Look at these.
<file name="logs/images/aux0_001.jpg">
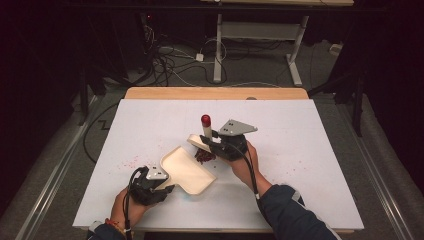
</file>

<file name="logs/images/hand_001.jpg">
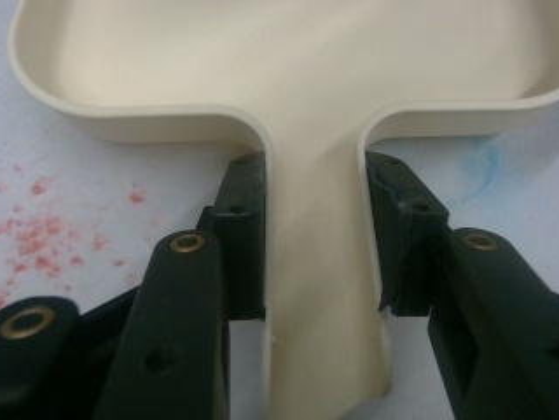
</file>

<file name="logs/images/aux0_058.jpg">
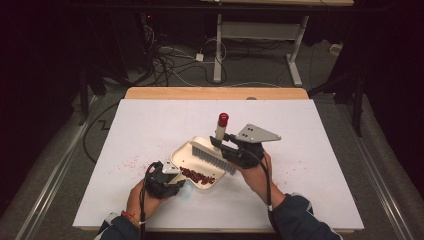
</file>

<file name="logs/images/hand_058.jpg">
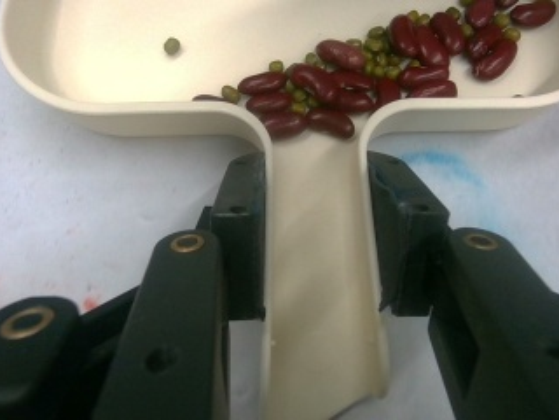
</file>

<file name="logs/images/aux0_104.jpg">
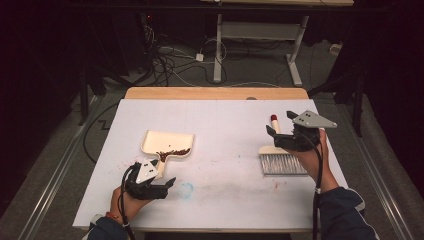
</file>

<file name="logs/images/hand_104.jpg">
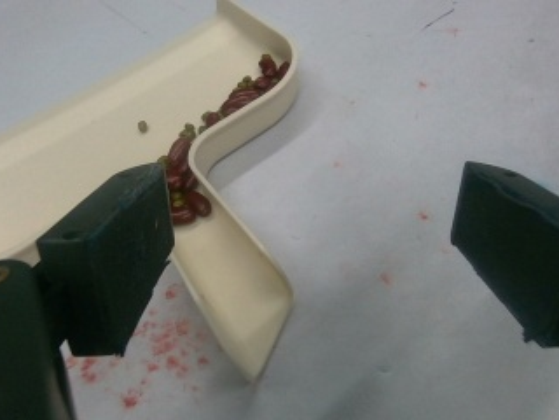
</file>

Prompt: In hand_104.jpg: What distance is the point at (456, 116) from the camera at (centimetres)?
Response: 16.3 centimeters.

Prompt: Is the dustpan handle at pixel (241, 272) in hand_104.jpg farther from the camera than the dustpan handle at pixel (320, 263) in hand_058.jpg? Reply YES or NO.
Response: YES.

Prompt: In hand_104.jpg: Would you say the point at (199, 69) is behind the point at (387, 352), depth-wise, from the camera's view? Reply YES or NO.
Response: YES.

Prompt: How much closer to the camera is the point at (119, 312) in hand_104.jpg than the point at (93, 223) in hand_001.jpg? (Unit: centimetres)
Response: 4.7 centimeters.

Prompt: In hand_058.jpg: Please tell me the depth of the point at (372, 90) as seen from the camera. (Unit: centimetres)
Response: 10.8 centimeters.

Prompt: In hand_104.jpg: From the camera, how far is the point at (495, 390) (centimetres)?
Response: 10.8 centimeters.

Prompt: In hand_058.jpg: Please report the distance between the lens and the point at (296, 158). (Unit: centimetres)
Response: 10.7 centimeters.

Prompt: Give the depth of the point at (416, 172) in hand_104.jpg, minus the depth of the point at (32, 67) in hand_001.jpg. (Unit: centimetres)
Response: 4.4 centimeters.

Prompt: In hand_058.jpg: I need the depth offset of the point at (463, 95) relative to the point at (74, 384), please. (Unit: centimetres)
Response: 6.0 centimeters.

